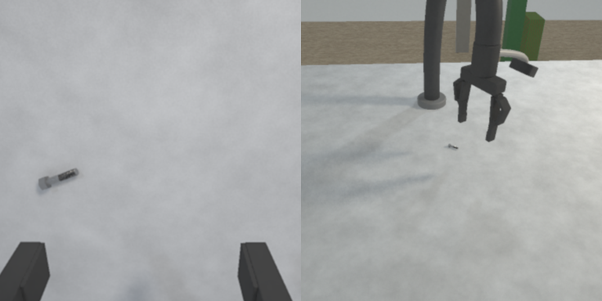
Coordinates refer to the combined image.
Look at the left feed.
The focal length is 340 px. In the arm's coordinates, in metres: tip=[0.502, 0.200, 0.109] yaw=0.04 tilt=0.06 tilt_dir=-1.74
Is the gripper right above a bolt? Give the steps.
Bolt: at (56, 178)
Going straight down, the gripper lands at: (151, 159)
Error right in the picture ≈ -0.062 m
Error up in the picture ≈ -0.012 m
Picture right, in the arm's axes = (cos(yaw), sin(yaw)) = (cos(0.04), sin(0.04)) = (0.999, 0.040)
Picture up, in the arm's axes = (-sin(yaw), cos(yaw)) = (-0.040, 0.999)
Move = error right · picture right + error up · picture up = -0.062 · (0.999, 0.040) + (-0.012) · (-0.040, 0.999) = (-0.061, -0.014) m
Target = tip + move = (0.502, 0.200) + (-0.061, -0.014) = (0.441, 0.186) m
Distance to move = √((-0.061)² + (-0.014)²) = 0.063 m
Lined up (within 0.02 m)? 0.063 ≥ 0.02, so no
